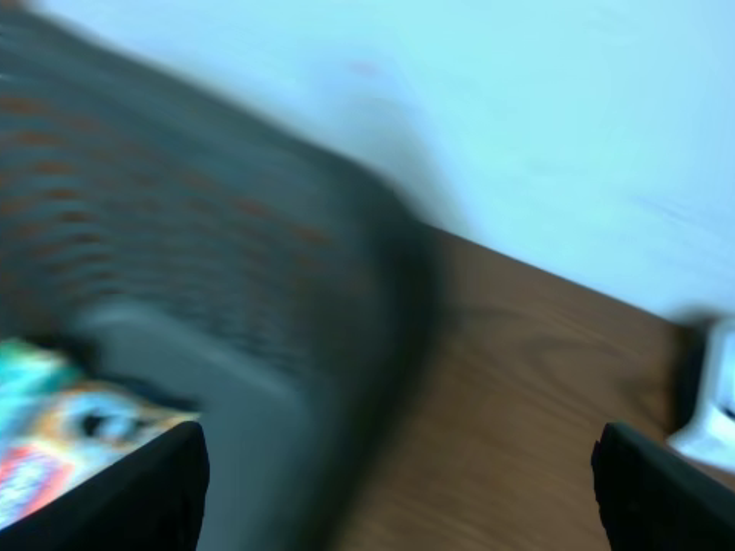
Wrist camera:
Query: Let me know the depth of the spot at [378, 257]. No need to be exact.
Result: 0.24 metres.
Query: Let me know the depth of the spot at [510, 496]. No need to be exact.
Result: 0.44 metres.
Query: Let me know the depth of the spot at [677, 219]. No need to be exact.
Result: 0.43 metres.
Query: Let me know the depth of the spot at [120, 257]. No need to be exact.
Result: 0.39 metres.
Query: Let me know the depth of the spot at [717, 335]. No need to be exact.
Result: 0.45 metres.
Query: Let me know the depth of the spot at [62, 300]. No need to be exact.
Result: 0.40 metres.
